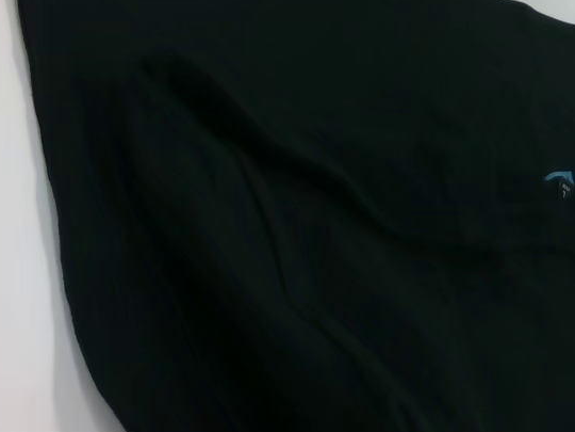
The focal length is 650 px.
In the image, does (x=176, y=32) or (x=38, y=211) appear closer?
(x=38, y=211)

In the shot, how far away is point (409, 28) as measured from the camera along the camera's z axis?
43.4cm

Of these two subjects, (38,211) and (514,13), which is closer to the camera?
(38,211)

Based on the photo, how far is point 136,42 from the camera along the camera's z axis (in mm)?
292

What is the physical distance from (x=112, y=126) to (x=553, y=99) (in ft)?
1.175

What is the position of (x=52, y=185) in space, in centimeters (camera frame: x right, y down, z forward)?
(-8.3, -1.1, 22.7)

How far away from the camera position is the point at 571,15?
625mm

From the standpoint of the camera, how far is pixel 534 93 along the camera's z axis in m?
0.477

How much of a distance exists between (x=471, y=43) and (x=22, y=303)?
0.374 meters

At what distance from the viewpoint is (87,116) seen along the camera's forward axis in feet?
0.823

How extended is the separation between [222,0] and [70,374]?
226 mm

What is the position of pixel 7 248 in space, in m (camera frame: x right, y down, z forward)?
(-0.089, 0.010, 0.205)

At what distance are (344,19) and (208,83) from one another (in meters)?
0.143

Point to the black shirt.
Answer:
[339,230]

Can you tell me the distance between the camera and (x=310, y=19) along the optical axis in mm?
384

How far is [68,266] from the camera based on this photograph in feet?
0.697

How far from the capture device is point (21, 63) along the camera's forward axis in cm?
25.1

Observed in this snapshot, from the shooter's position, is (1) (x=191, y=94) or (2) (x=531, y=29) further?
(2) (x=531, y=29)

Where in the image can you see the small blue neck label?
(561, 177)
